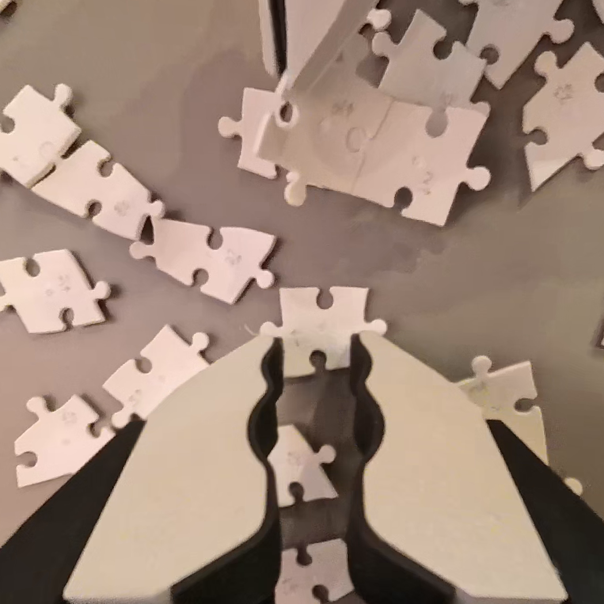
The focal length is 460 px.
**Question:** What is the depth value of the point at (330, 557)?
(a) 21.9 inches
(b) 5.6 inches
(c) 13.9 inches
(d) 8.8 inches
**Answer:** (b) 5.6 inches

**Question:** Judging by depth only, is the point at (204, 375) nearer to the viewer than the point at (600, 179)?
(a) Yes
(b) No
**Answer:** (a) Yes

**Question:** How far away from the viewer does the point at (145, 344) sit?
(a) 13.3 inches
(b) 28.8 inches
(c) 62.3 inches
(d) 6.2 inches
**Answer:** (d) 6.2 inches

**Question:** Need depth of the point at (386, 111) from the camera.
(a) 1.3 inches
(b) 5.0 inches
(c) 2.6 inches
(d) 0.7 inches
**Answer:** (b) 5.0 inches

